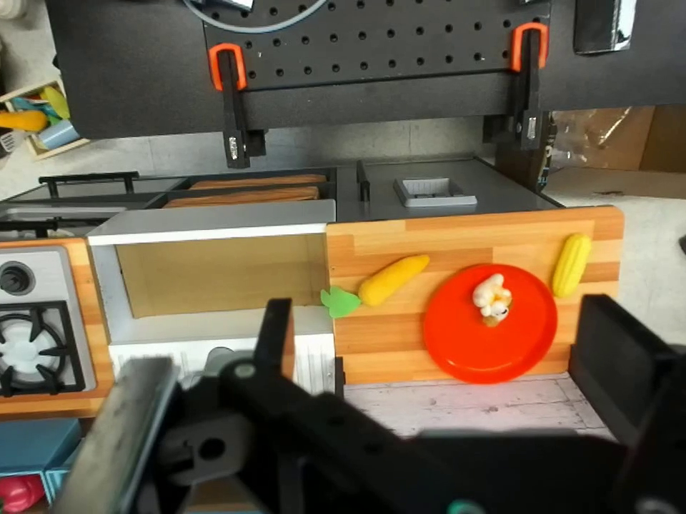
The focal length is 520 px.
(1) At which pixel can you see the brighter yellow toy corn cob, and how far away, in cm?
Solution: (571, 264), 68.1 centimeters
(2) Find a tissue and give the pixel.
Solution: I don't see a tissue.
(3) Is point (579, 148) or is the small white toy the farther one from the camera?
Solution: point (579, 148)
(4) I'd like the distance from the camera to point (222, 243).
Solution: 81.2 centimeters
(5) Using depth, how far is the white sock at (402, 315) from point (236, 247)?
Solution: No white sock in view, so I can't say.
(6) Locate a wooden counter and estimate the distance from the camera (cm).
Solution: (385, 363), 77.3 centimeters
(7) Do you have the elongated yellow-orange toy vegetable in sight? (Y/N)
Solution: Y
